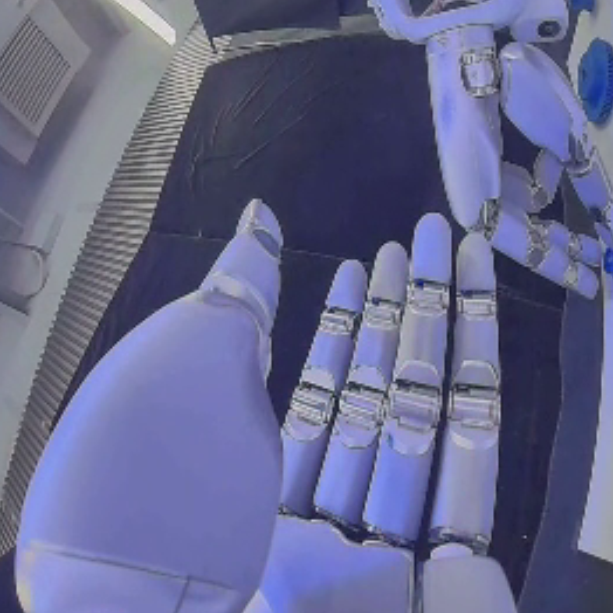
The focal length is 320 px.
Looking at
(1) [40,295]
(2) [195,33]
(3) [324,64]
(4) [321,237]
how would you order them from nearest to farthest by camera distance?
(4) [321,237], (3) [324,64], (1) [40,295], (2) [195,33]

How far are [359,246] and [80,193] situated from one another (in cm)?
160.1

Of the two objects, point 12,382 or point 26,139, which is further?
point 26,139

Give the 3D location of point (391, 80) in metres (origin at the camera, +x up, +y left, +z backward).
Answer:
(0.597, -0.302, -0.965)

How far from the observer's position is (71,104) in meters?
1.630

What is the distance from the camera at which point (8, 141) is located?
4.309 feet

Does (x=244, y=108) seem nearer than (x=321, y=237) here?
No

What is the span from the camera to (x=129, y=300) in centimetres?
103.3

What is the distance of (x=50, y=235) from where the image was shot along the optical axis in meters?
1.417

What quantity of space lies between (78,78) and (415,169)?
2271mm

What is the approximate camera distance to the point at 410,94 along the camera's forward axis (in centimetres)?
92.3

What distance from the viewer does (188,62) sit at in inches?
61.12

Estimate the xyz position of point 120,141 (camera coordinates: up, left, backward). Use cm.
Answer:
(81.2, 106.8, -158.1)

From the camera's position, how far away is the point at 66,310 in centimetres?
125.8

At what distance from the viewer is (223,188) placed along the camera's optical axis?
104.1 centimetres

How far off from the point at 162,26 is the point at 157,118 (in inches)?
23.98

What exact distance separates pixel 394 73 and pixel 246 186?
591 millimetres

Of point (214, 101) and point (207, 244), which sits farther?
point (214, 101)

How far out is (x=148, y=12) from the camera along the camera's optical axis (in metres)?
1.443

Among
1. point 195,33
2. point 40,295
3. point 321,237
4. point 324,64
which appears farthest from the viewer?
point 195,33

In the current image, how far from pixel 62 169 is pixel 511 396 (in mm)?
2309

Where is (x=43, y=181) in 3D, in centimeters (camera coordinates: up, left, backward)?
(68.7, 164.6, -152.1)

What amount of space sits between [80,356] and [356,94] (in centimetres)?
136.0
